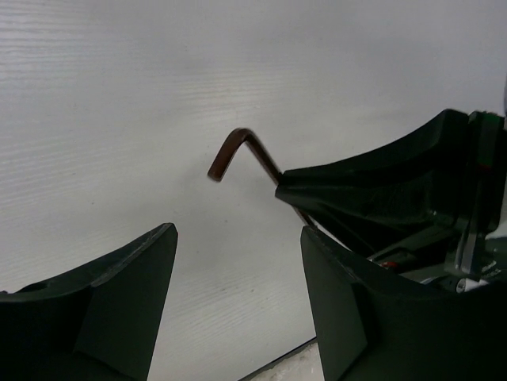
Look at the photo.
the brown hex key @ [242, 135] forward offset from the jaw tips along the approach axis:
0.053 m
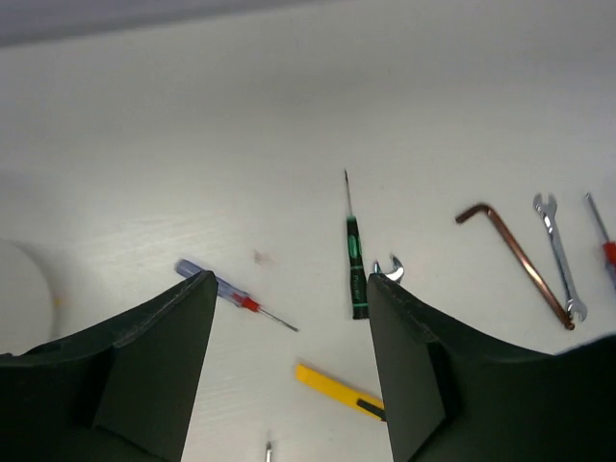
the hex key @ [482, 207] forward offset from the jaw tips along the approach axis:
0.181 m
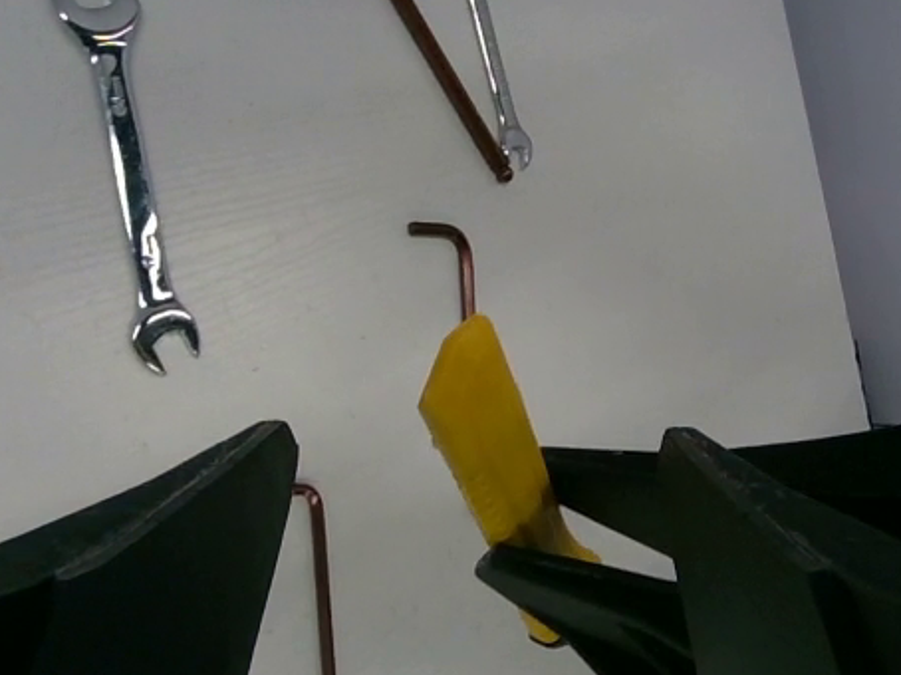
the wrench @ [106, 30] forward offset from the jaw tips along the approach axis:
0.186 m
